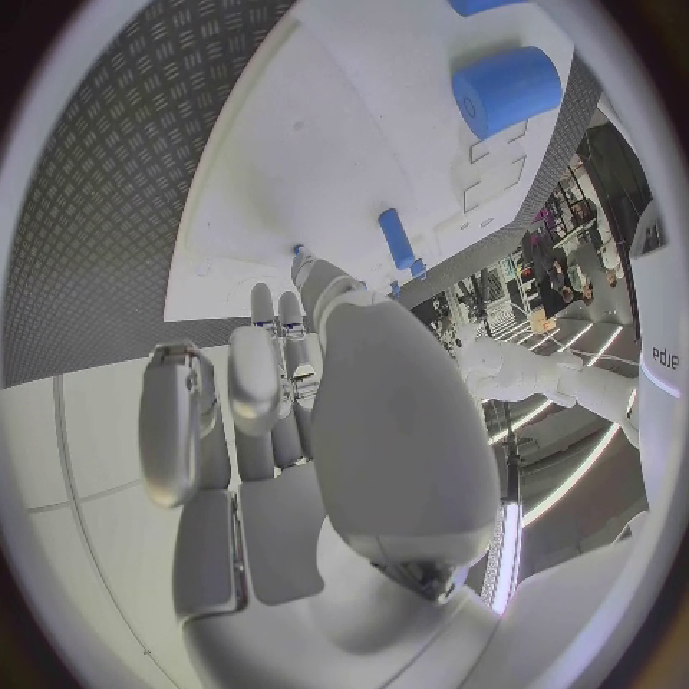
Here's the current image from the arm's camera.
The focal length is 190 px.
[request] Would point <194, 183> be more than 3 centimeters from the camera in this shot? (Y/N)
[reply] Y
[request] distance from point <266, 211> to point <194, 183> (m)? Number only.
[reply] 0.048
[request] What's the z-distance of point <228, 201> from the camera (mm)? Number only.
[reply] 90
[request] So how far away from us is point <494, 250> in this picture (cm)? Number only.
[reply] 38.9
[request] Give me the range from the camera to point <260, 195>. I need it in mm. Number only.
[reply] 97
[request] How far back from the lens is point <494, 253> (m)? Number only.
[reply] 0.412
